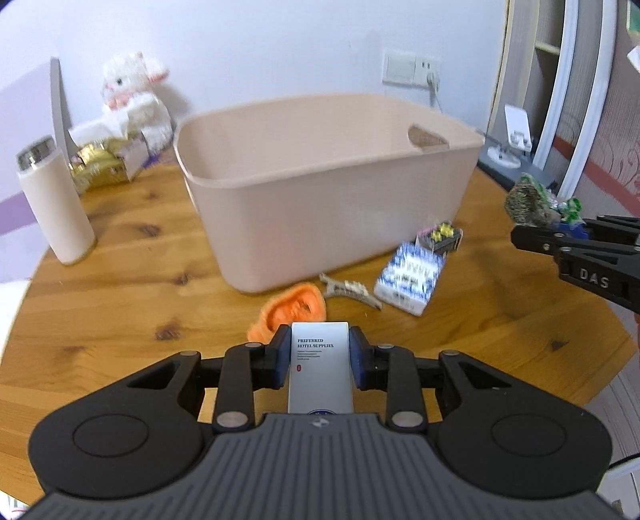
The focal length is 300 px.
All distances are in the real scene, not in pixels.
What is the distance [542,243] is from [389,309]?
0.450 feet

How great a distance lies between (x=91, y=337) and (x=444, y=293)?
336 millimetres

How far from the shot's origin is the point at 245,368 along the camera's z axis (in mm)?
86

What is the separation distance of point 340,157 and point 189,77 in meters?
0.42

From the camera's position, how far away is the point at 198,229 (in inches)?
12.80

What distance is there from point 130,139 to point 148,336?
1.281 feet

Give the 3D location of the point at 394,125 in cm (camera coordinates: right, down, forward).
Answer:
(10.4, -19.2, 38.4)

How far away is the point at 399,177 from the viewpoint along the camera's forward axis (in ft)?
0.72

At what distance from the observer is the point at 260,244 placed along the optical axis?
0.686 feet

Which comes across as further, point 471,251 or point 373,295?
point 471,251

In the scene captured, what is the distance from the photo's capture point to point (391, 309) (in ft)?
0.82

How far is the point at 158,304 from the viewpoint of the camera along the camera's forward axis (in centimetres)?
24.5

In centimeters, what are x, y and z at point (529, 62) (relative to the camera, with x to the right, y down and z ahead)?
(63.9, -61.2, 59.2)

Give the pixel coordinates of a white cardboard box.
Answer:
(320,368)

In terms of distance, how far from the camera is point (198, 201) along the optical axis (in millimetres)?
186

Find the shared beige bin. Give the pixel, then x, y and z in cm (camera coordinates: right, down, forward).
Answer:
(332,192), at (0.8, -4.7, 20.1)

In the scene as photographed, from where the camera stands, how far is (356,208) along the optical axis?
8.77 inches

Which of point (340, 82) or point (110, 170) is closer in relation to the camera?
point (110, 170)

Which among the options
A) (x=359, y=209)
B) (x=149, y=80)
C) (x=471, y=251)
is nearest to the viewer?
(x=359, y=209)
